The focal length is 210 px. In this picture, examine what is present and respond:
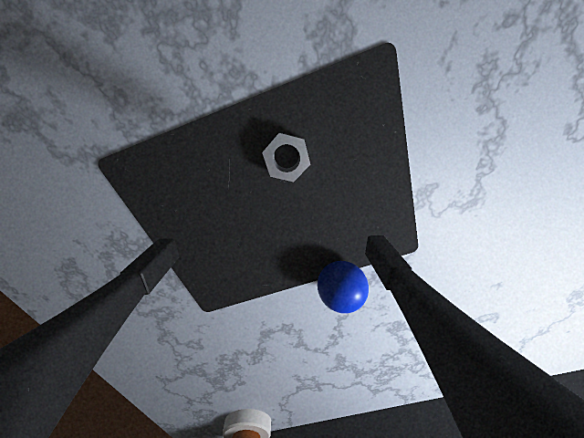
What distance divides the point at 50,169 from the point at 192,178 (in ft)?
0.452

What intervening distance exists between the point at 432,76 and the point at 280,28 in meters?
0.136

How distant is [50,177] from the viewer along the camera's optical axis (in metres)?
0.210

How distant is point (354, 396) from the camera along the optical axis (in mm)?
387

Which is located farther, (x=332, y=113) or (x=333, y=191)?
(x=333, y=191)

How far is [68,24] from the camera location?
0.163m

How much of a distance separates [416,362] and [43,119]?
569 millimetres

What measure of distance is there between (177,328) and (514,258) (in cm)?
46.4

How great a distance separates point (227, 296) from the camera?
0.277 metres

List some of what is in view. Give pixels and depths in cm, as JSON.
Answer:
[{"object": "ball", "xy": [342, 286], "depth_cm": 21.2}, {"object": "nut", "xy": [286, 172], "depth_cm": 19.3}]

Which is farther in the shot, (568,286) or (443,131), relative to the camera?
(568,286)

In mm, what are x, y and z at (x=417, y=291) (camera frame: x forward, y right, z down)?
(74, 44, 26)

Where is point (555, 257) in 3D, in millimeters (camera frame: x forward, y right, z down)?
(270, 339, 50)

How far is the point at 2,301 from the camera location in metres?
1.056

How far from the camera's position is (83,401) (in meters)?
1.430

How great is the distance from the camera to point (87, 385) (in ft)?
4.451

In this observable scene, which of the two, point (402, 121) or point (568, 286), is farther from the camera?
point (568, 286)

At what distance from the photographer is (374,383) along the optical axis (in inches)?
14.66
